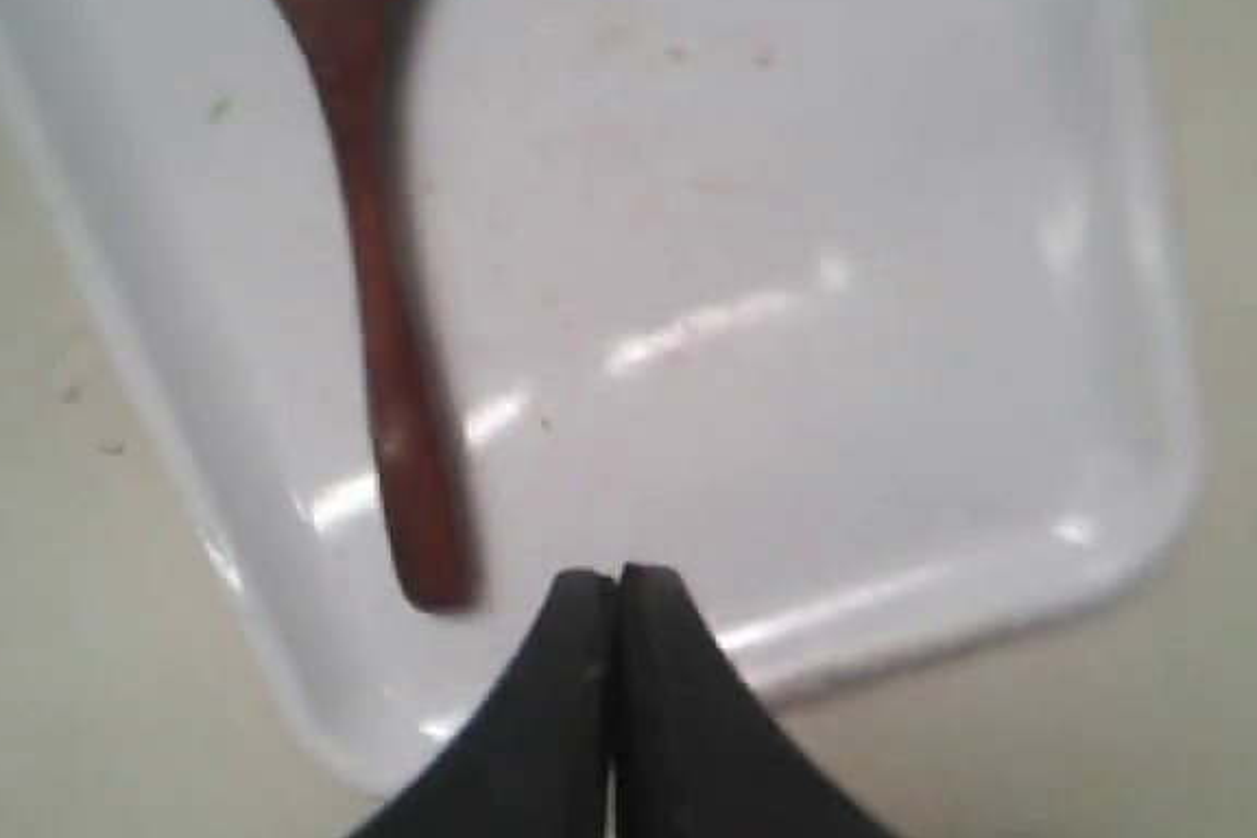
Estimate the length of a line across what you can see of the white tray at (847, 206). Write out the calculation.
True span ~ 21.1 cm
Opposite edges: (107, 345), (1166, 199)
Apparent span = sqrt((1166 - 107)**2 + (345 - 199)**2) = 1069 px
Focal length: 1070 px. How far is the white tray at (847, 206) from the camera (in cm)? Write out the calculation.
Depth = focal length * true span / apparent span = 1070 * 21.1 / 1069 = 21.1 cm
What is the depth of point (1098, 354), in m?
0.217
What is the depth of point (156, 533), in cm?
22.3
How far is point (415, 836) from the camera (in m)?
0.068
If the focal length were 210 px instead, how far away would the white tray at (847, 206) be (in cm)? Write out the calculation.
Depth = focal length * true span / apparent span = 210 * 21.1 / 1069 = 4.1 cm
